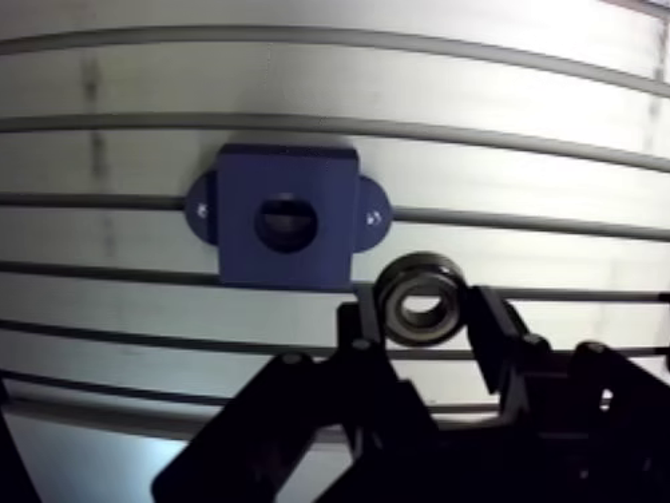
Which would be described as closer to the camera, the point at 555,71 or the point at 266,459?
the point at 266,459

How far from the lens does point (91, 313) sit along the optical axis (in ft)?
1.07

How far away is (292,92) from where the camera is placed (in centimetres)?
27.1

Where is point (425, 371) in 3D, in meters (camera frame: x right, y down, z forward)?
(0.064, 0.084, 0.349)

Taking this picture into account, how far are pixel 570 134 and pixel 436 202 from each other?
0.09 m

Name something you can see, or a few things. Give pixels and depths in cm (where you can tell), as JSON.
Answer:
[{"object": "housing", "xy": [284, 261], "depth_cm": 28.3}, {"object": "bearing", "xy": [423, 301]}, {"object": "table", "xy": [507, 146], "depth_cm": 29.0}]

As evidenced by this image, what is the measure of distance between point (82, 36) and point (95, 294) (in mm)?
168

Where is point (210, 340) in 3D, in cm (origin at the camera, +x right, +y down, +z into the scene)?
(-8.5, 6.1, 34.1)

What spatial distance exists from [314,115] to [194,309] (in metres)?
0.15

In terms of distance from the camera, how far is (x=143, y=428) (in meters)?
0.36

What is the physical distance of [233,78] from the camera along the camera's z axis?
266 mm

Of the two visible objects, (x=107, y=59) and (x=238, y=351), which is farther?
(x=238, y=351)

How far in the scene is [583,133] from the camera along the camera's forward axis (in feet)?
0.92

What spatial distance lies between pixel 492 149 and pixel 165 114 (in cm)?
19.1

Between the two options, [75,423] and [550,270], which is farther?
[75,423]

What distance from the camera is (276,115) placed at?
28.0cm

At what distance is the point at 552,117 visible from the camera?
0.910 ft

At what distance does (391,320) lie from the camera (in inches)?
6.92
